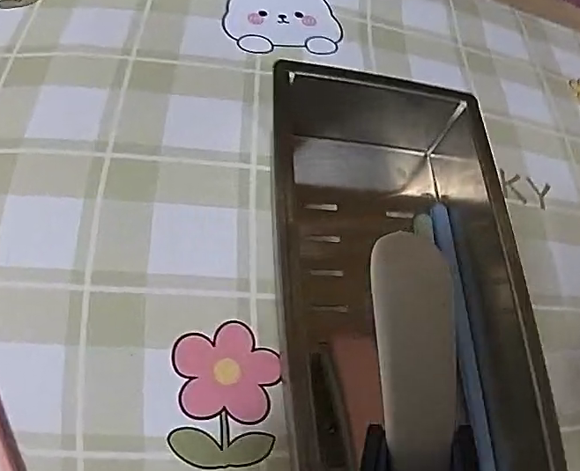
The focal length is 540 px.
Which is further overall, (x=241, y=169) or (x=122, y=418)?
(x=241, y=169)

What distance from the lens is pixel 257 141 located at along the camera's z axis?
0.249 meters

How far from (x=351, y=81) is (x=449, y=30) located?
151mm

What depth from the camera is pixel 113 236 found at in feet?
0.688

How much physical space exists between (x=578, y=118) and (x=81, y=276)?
1.046 ft

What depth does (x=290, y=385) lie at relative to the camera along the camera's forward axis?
0.155 m

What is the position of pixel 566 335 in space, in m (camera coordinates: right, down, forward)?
(0.133, 0.048, 0.235)

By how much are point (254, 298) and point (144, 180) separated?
0.229ft

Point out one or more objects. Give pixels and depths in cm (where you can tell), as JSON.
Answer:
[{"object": "blue stick", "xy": [463, 323]}, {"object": "tabletop", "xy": [69, 86], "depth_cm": 24.0}, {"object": "beige spoon", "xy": [412, 333], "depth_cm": 10.9}, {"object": "metal tray", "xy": [514, 280], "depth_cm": 19.3}]

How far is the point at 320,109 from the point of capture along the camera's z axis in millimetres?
239

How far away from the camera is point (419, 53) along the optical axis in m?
0.313

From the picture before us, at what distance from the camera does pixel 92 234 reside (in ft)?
0.682

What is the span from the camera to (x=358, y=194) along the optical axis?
24.7 centimetres

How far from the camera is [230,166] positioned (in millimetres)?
238

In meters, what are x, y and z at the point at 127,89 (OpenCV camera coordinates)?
(-0.080, -0.070, 0.247)

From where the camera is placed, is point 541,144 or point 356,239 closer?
point 356,239

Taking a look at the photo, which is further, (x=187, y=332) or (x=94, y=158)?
(x=94, y=158)

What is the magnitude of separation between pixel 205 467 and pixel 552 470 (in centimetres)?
12.1
